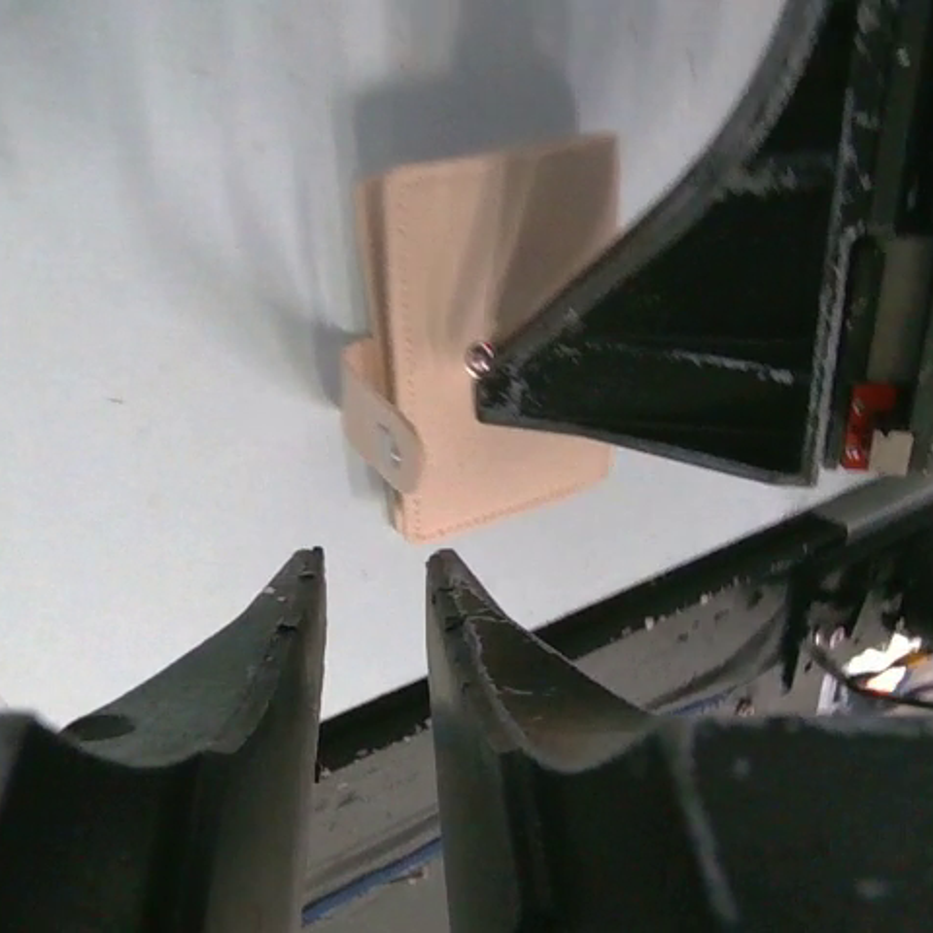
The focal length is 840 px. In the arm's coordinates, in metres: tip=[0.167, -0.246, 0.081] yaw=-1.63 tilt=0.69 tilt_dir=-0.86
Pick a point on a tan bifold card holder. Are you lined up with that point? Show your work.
Tan bifold card holder: at (486, 224)
Spot straight below the gripper: (217, 438)
Error right in the picture ≈ 0.070 m
Error up in the picture ≈ 0.048 m
Picture right, in the arm's axes = (cos(yaw), sin(yaw)) = (cos(-1.63), sin(-1.63)) = (-0.059, -0.998)
Picture up, in the arm's axes = (-sin(yaw), cos(yaw)) = (0.998, -0.059)
Move = error right × picture right + error up × picture up = 0.070 × (-0.059, -0.998) + 0.048 × (0.998, -0.059) = (0.044, -0.073) m
New position = tip + move = (0.167, -0.246) + (0.044, -0.073) = (0.211, -0.319) m
Distance to move = √(0.044² + (-0.073)²) = 0.085 m
Lined up (within 0.02 m)? 0.085 ≥ 0.02, so no
